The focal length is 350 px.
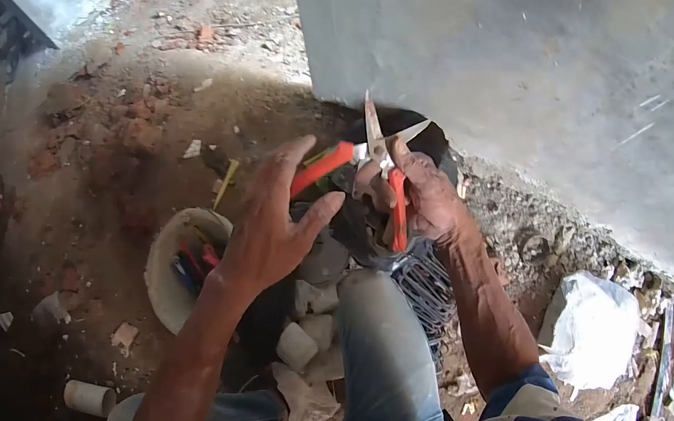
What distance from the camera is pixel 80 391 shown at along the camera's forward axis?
63.0cm

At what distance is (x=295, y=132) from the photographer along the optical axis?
865mm

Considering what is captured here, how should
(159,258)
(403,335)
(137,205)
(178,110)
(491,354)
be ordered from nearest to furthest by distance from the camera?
1. (491,354)
2. (403,335)
3. (159,258)
4. (137,205)
5. (178,110)

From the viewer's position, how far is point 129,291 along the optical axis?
2.590ft

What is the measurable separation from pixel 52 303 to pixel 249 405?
792 millimetres

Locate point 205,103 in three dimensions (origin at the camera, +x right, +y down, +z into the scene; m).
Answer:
(-0.394, -0.329, 0.962)

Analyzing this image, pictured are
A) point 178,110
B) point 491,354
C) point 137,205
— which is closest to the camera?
point 491,354

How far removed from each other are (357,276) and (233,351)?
420 mm

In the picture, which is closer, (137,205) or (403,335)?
(403,335)

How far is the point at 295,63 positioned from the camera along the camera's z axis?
1015 millimetres

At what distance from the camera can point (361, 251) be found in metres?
0.561

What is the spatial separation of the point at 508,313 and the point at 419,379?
228 mm

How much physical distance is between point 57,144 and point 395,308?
1.245 m

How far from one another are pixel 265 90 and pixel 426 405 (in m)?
0.884

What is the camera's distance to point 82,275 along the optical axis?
81.2 centimetres

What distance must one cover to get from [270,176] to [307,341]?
47.9cm

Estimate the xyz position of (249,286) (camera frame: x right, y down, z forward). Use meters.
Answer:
(-0.078, 0.067, 0.294)

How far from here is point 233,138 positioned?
0.903 metres

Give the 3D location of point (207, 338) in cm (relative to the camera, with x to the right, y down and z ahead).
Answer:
(-11.4, 11.2, 27.5)

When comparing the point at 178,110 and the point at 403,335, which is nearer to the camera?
the point at 403,335

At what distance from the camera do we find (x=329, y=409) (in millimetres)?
662

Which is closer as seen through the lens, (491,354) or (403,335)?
(491,354)

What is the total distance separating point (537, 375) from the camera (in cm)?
31.1
